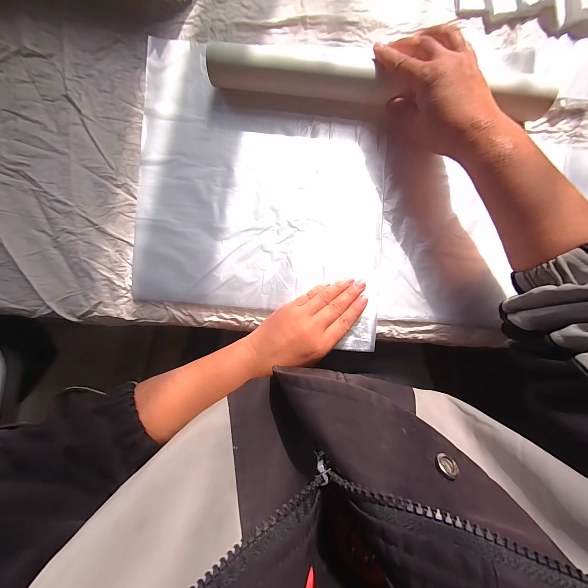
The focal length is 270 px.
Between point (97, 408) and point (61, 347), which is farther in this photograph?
point (61, 347)

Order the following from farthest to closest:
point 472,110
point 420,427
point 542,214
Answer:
point 472,110 → point 542,214 → point 420,427

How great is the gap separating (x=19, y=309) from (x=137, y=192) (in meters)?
0.21

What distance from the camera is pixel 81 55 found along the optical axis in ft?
1.05

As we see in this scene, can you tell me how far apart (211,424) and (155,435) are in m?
0.07

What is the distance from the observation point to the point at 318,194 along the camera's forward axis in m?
0.31

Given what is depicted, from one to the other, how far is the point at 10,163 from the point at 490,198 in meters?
0.53

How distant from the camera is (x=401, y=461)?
0.12 metres

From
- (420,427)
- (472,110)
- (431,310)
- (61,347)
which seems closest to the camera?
(420,427)

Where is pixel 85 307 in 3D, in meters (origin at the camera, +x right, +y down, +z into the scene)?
(-0.252, 0.016, 0.325)

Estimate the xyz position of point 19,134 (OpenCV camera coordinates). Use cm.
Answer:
(-32.8, -19.0, 32.1)

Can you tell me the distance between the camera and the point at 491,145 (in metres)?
0.23

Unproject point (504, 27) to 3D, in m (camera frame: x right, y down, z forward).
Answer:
(0.242, -0.306, 0.309)

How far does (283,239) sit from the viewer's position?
31.4 cm

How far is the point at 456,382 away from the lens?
0.46 meters

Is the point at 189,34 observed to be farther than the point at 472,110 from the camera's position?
Yes

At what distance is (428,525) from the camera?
0.335 ft

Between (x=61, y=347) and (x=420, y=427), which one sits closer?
(x=420, y=427)

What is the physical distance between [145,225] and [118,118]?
135mm

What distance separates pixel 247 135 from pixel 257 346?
246 mm

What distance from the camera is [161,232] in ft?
1.02

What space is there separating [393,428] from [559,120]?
407 mm

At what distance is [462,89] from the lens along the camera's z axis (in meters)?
0.24
